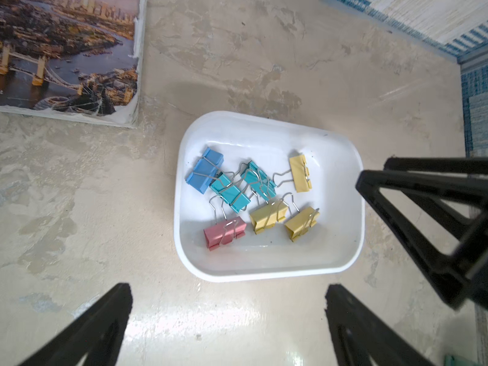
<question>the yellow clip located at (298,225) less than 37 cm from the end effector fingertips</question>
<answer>yes</answer>
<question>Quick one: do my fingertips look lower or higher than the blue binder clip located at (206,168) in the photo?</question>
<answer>lower</answer>
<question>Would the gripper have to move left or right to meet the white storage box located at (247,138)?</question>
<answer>right</answer>
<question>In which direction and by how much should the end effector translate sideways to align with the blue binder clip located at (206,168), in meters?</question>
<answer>left by 0.029 m</answer>
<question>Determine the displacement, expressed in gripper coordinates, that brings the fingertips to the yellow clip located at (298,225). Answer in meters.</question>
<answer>right by 0.095 m; down by 0.099 m; forward by 0.167 m</answer>
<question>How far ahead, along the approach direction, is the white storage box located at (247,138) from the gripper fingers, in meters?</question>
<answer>0.201 m</answer>
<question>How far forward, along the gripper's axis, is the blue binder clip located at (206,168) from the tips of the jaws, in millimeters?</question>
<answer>167 mm</answer>
